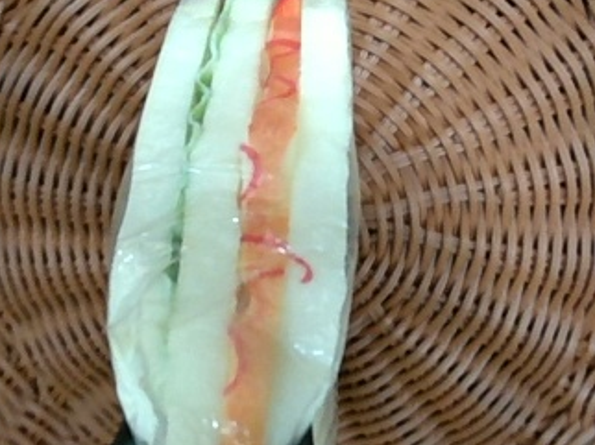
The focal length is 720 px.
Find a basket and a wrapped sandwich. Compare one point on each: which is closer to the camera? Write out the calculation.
Basket: pixel (568, 124), depth ~ 21.6 cm
Wrapped sandwich: pixel (235, 253), depth ~ 14.6 cm
Compare the depths: 14.6 < 21.6
Closer to the camera: wrapped sandwich
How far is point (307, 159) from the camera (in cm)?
15.6
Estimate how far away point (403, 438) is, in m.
0.242
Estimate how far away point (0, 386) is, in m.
0.245
